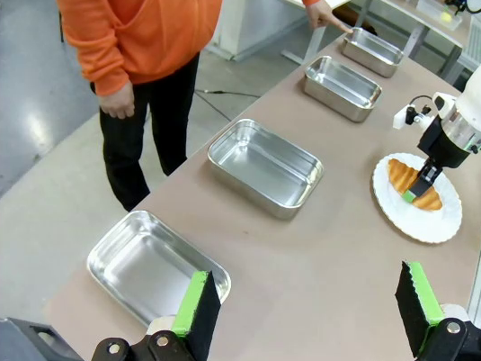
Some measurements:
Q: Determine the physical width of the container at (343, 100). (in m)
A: 0.193
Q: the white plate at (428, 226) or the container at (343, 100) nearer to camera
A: white plate
